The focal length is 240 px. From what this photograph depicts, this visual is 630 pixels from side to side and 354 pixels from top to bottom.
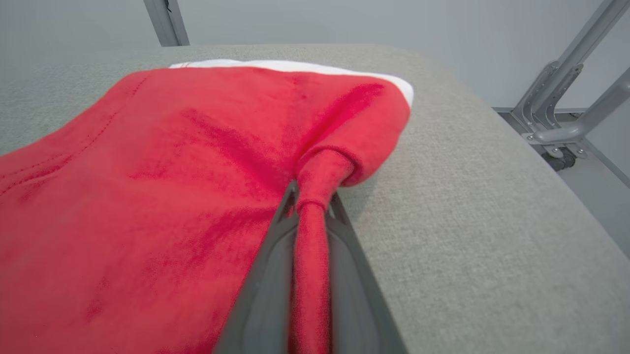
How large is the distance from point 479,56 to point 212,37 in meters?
0.666

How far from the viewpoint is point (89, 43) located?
19.30 inches

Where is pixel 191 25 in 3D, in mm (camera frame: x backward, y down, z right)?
(-503, -314, -258)

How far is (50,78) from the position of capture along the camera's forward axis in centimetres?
19.6

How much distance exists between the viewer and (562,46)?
0.607m

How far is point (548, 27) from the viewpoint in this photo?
56.6 centimetres

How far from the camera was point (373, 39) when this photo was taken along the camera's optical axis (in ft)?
1.858

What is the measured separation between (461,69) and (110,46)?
0.853 metres

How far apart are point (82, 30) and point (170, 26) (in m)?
0.177

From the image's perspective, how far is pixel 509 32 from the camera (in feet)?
1.877

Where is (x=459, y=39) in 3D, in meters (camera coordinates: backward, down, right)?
(-0.578, -0.330, 0.362)

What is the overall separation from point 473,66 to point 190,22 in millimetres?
708

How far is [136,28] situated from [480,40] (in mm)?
794

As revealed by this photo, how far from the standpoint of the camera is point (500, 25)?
1.832 feet

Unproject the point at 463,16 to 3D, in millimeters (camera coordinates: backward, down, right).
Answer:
(-541, -362, 348)

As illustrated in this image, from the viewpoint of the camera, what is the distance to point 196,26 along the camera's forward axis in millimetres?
504

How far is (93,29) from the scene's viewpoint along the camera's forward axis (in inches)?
18.66
